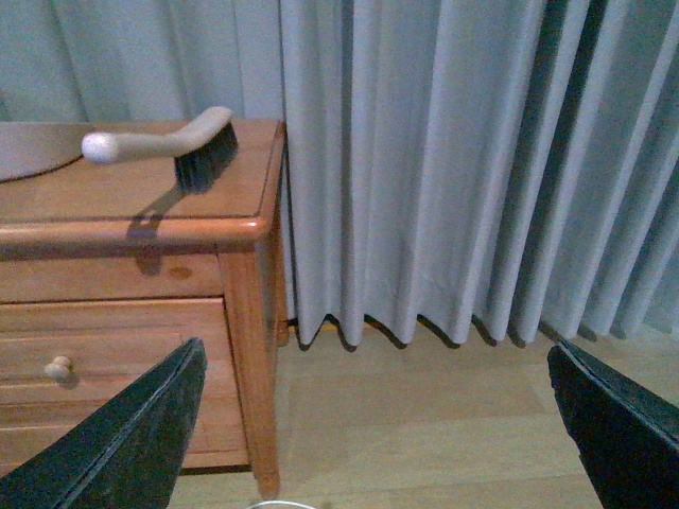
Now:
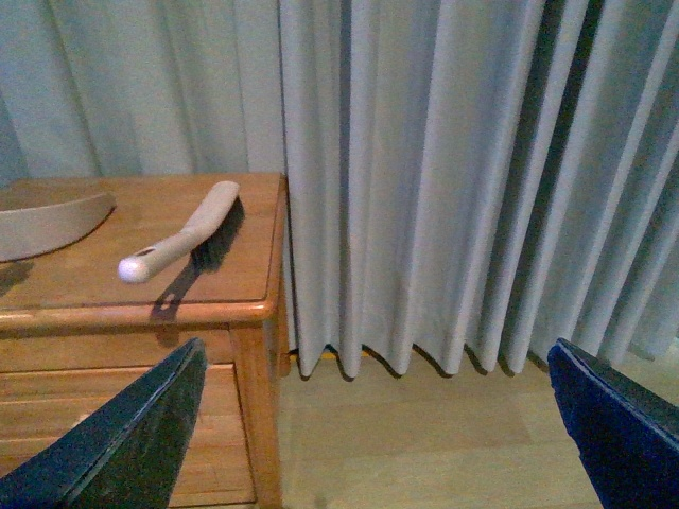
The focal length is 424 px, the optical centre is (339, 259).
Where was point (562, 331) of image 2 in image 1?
[575, 301]
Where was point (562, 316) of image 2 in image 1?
[574, 286]
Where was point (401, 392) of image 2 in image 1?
[405, 363]
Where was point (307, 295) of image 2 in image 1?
[309, 262]
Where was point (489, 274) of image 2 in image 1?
[499, 241]
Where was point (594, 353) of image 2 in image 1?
[605, 324]
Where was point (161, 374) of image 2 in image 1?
on the gripper
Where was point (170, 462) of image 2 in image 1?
on the gripper
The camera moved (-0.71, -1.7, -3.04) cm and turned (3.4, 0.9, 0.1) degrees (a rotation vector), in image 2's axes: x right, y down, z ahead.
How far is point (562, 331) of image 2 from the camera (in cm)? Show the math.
In image 1: (575, 301)
Lens distortion: small
Corrected for the turn = (575, 301) rotated by (-3.4, -0.9, -0.1) degrees = (568, 326)
Disparity in x = 568 − 562 = 6 px, too small to triangulate
Depth ≈ 97.6 cm
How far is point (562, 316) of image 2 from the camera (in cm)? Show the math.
In image 1: (574, 286)
Lens distortion: small
Corrected for the turn = (574, 286) rotated by (-3.4, -0.9, -0.1) degrees = (567, 311)
Disparity in x = 567 − 562 = 5 px, too small to triangulate
Depth ≈ 96.6 cm
